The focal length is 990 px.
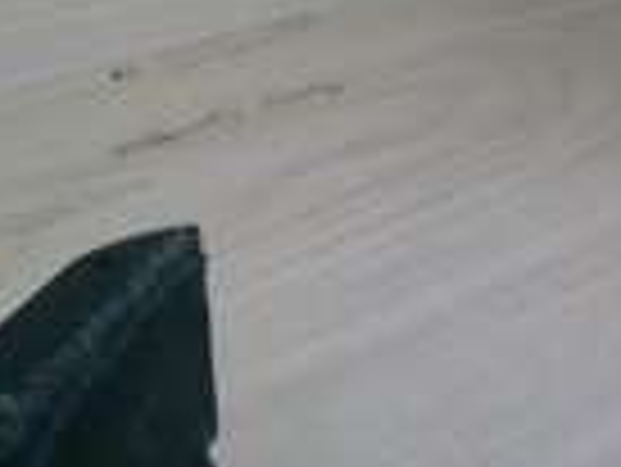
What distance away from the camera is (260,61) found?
23.8cm

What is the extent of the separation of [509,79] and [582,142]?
0.03 m

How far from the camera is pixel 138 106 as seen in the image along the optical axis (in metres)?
0.23

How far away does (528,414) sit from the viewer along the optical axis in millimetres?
170

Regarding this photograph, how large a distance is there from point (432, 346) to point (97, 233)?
70 mm

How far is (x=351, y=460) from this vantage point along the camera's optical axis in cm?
16.6

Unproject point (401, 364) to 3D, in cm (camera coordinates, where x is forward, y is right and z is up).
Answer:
(17.9, 1.7, -2.4)

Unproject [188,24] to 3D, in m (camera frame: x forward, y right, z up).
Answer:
(0.247, -0.028, 0.050)

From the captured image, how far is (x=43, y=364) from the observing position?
77 millimetres

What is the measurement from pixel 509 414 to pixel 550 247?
0.04m

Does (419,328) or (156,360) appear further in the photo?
(419,328)

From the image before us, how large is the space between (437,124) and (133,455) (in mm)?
147

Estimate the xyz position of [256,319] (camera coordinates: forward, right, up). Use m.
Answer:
(0.187, -0.009, -0.016)

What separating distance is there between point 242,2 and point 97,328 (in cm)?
18.3

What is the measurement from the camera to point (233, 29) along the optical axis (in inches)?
9.68

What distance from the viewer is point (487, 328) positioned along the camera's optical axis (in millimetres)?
182

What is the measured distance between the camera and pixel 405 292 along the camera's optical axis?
0.622ft

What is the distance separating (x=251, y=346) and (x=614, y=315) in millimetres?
68

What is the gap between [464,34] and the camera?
0.798ft
